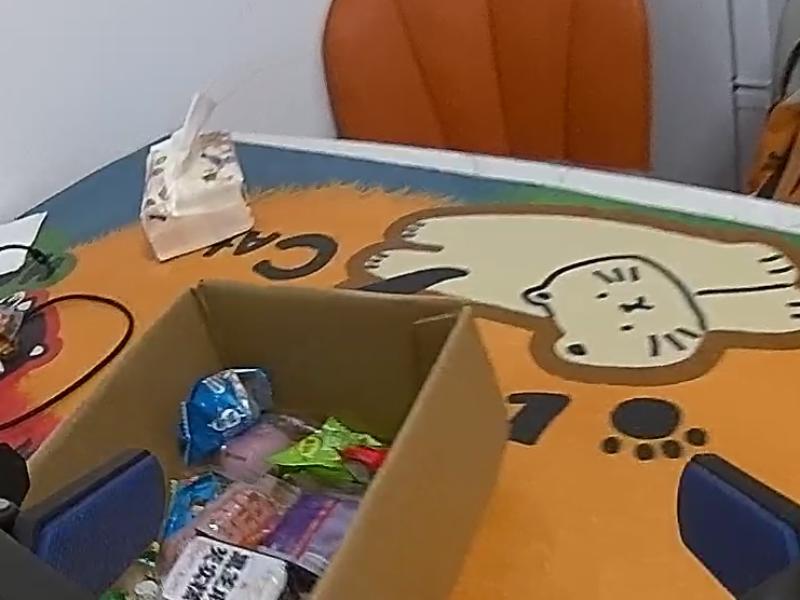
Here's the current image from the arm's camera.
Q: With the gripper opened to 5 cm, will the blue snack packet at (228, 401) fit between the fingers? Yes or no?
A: yes
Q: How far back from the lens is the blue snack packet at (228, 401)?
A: 39.1 cm
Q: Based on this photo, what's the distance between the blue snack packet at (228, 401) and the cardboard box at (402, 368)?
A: 9.0 cm
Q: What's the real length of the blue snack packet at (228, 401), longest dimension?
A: 5.5 cm
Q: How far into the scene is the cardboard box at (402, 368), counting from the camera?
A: 37.8 cm
